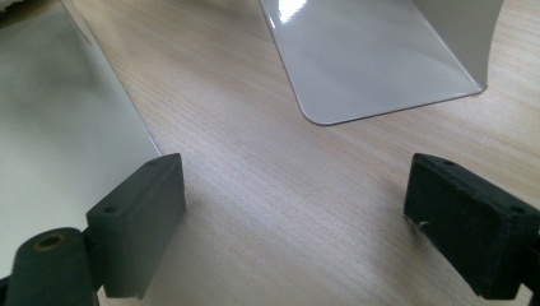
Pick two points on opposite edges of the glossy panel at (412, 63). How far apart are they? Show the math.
Real span ≈ 10.1 cm
Edge pixels: (283, 63), (487, 63)
Apparent span = 487 − 283 = 204 px
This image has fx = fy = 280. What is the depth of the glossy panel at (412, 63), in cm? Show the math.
Distance from the camera = focal length × real span / apparent span = 280 × 10.1 / 204 = 13.9 cm
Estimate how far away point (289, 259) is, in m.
0.093
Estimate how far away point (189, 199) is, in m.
0.104
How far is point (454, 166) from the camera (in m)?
0.079
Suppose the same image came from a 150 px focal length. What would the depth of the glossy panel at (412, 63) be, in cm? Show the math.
Distance from the camera = focal length × real span / apparent span = 150 × 10.1 / 204 = 7.4 cm
